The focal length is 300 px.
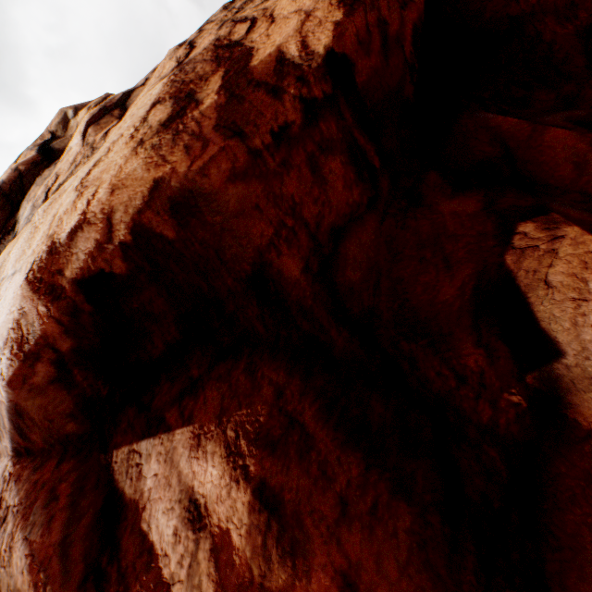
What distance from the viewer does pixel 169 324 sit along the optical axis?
345cm

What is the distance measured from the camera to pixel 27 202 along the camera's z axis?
6.78m

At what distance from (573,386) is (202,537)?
311cm

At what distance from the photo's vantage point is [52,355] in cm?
304

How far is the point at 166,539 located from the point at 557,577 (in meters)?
2.88

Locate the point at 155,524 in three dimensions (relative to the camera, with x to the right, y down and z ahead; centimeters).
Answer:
(-114, 187, 241)

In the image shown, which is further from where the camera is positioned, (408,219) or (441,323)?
(408,219)

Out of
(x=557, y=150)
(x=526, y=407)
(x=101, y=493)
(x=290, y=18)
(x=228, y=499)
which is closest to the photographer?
(x=228, y=499)

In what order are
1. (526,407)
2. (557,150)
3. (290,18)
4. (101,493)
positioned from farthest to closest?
(290,18) > (557,150) > (101,493) > (526,407)

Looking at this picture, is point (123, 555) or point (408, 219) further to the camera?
point (408, 219)

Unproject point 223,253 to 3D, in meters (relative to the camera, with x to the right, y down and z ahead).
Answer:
(-0.80, -0.46, 3.25)

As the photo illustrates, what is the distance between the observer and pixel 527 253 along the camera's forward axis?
255cm

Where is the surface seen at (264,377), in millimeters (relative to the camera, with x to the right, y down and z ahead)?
(-319, 819, 2963)

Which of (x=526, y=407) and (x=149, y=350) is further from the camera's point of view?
(x=149, y=350)

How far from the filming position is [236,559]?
206 centimetres

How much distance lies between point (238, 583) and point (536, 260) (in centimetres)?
335

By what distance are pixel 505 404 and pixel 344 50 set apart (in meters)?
3.96

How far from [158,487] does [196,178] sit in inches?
116

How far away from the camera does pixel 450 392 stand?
8.93 feet

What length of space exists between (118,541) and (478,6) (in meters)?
8.97

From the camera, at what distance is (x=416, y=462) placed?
7.93 feet

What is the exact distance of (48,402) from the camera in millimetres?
3010

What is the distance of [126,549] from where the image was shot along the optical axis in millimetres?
2406
